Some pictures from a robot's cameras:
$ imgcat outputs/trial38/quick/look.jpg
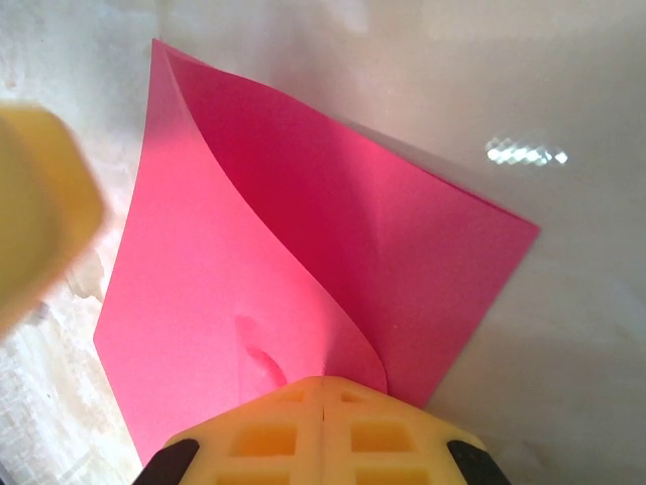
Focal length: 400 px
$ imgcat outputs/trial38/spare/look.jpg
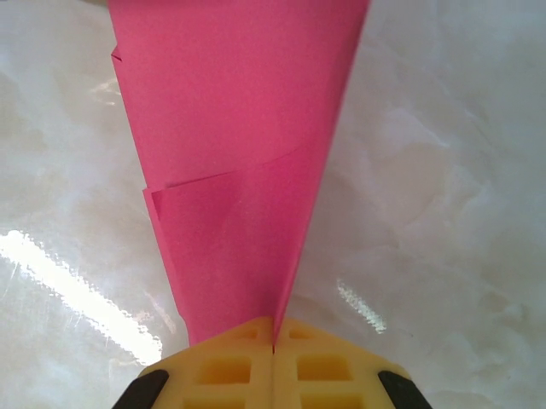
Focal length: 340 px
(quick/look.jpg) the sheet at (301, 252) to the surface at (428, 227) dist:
3 centimetres.
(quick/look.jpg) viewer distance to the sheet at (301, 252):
9 centimetres.
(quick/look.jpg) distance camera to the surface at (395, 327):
8 centimetres.
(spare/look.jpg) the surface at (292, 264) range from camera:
11 centimetres.
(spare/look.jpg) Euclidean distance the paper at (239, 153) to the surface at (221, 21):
4 centimetres.
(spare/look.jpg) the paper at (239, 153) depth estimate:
10 centimetres.
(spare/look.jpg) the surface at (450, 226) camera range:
11 centimetres.
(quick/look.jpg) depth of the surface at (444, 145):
6 centimetres.
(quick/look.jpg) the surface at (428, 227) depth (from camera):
7 centimetres.
